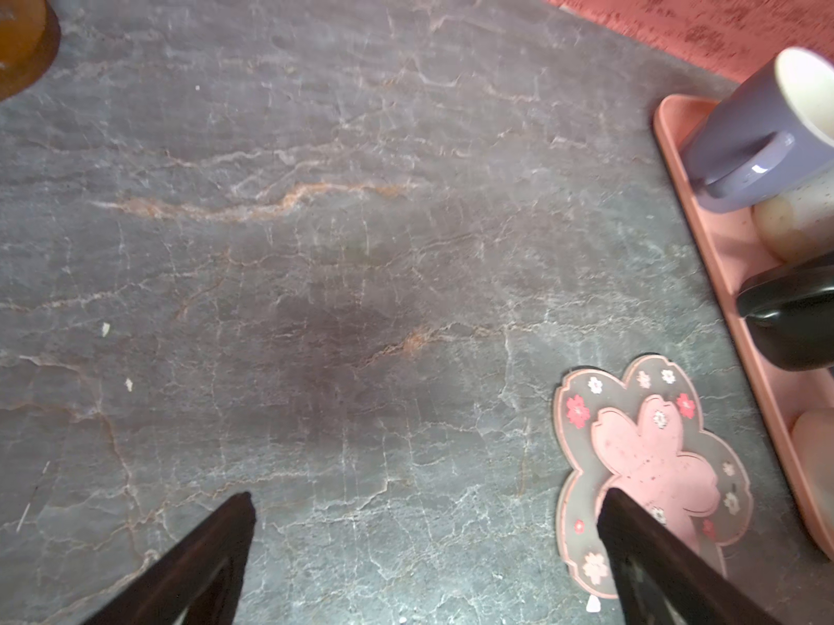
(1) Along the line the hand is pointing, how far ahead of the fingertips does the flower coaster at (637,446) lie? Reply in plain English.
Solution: In the gripper's forward direction, the gap from the tips to the flower coaster at (637,446) measures 4.0 in.
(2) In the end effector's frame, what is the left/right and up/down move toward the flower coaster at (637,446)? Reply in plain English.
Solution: The in-plane displacement from the gripper axis to the flower coaster at (637,446) amounts to 5.4 in right and 3.4 in down.
